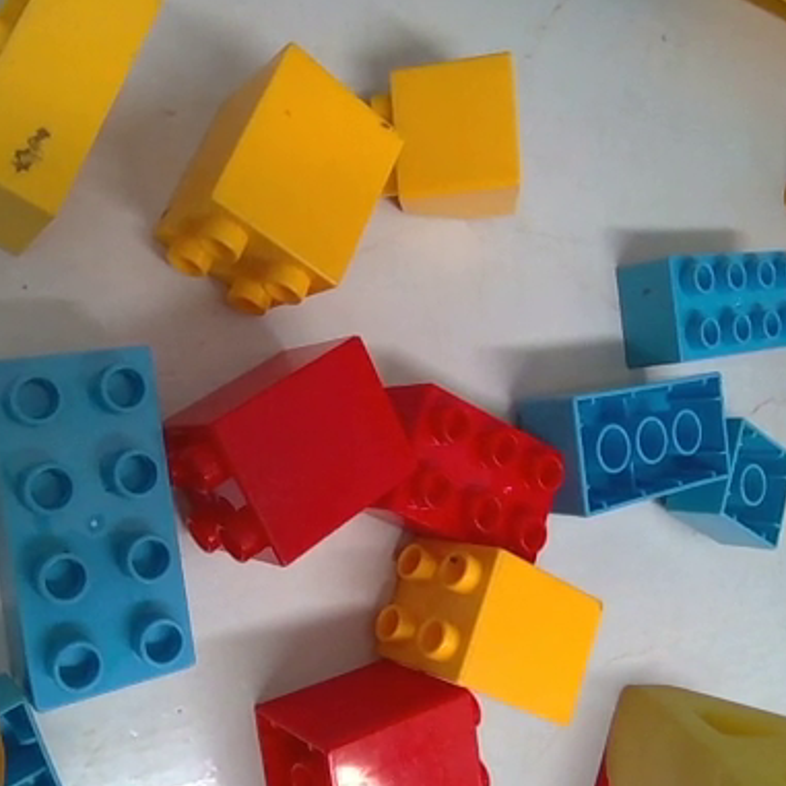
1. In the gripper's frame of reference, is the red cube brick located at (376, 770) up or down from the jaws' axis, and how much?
Jog 2.4 in down.
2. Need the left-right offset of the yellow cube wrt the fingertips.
Roughly 1.7 in right for the yellow cube.
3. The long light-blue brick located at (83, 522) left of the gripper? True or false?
true
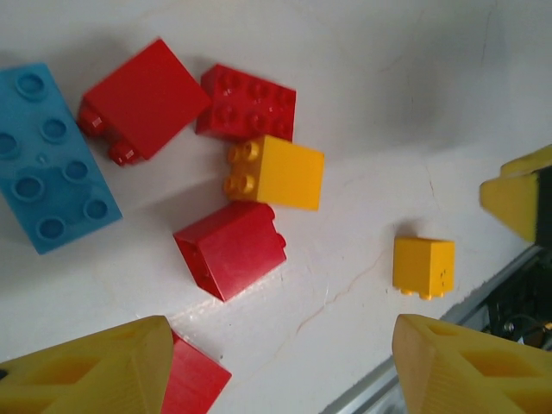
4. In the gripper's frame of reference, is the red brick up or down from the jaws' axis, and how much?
Jog 2.8 in down.
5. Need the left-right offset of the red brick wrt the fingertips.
Roughly 1.6 in left for the red brick.
